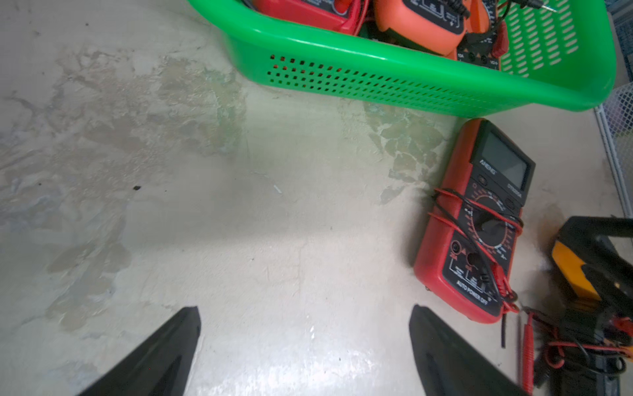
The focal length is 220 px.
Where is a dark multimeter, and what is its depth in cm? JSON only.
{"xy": [491, 169], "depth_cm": 22.9}
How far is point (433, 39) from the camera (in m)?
0.17
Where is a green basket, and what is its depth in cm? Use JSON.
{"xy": [559, 61], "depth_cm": 22.1}
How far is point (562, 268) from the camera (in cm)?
25.5
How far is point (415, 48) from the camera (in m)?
0.18
